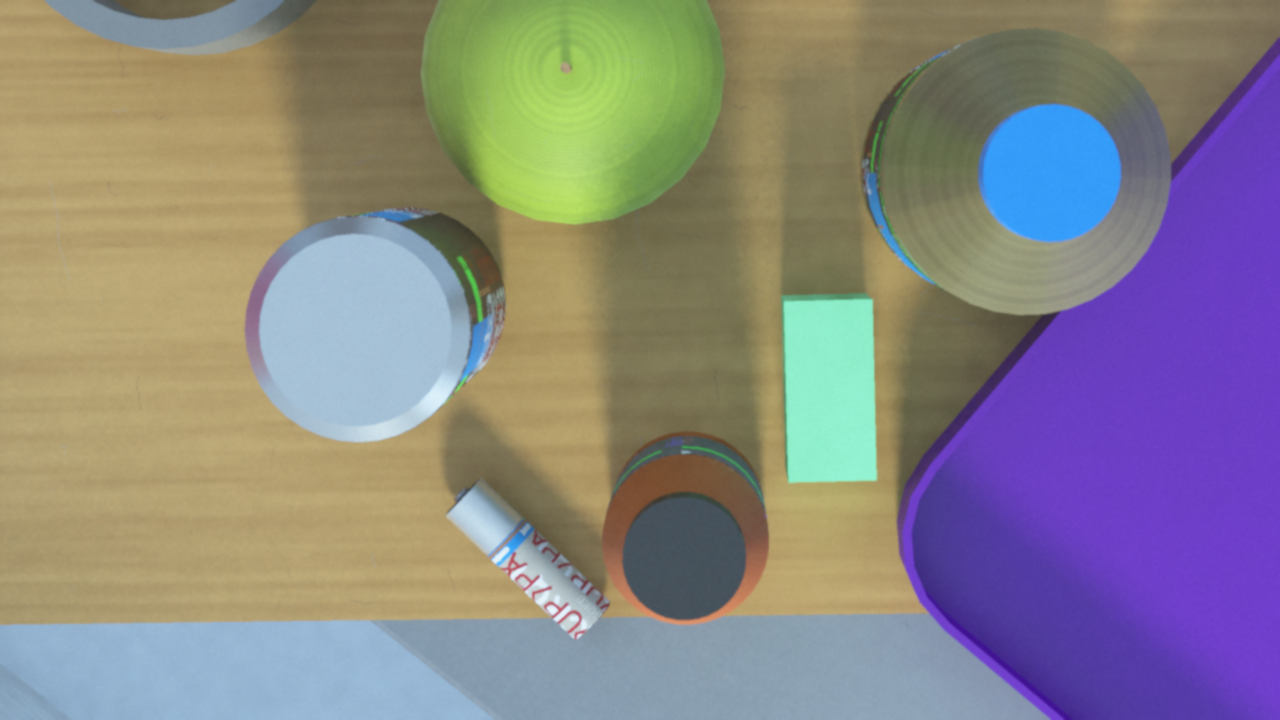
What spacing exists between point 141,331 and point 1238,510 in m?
0.31

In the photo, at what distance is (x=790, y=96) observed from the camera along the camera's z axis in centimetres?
84.9

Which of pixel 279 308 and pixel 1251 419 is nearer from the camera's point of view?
pixel 279 308

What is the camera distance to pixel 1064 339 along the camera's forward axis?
84.8cm

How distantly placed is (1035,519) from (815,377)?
81mm

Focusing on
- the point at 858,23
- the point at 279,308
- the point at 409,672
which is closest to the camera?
the point at 279,308

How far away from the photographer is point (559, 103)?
778 mm

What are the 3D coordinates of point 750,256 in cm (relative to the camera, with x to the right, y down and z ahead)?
(3.0, -2.8, 85.2)

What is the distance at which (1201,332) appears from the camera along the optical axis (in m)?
0.85

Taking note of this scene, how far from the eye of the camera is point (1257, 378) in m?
0.85

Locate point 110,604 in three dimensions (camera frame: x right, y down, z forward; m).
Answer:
(-0.148, 0.068, 0.863)

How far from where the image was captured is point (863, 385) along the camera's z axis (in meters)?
0.82

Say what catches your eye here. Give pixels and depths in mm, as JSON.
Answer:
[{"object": "can", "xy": [373, 321], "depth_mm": 721}, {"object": "bottle", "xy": [1018, 171], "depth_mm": 676}]

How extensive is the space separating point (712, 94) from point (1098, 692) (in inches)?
7.92

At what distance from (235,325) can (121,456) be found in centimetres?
4.9

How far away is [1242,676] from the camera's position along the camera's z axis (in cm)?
85.3

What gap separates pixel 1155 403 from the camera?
0.85 m
